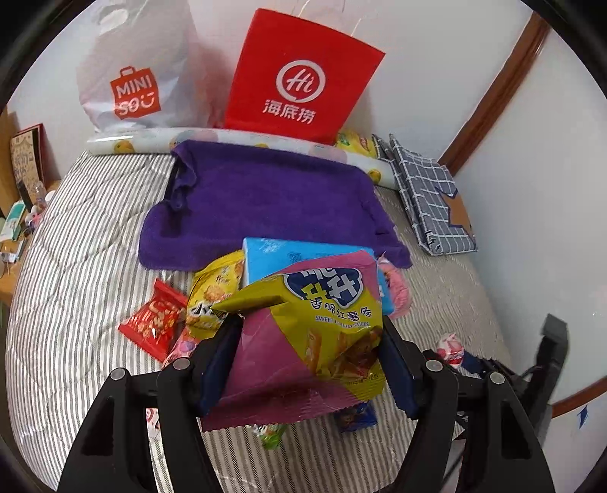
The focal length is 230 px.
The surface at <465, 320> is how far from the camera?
36.4 cm
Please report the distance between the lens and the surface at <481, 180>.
56.0 cm
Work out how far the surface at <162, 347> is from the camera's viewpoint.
16.5 cm
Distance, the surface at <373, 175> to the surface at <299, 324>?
45.4 cm
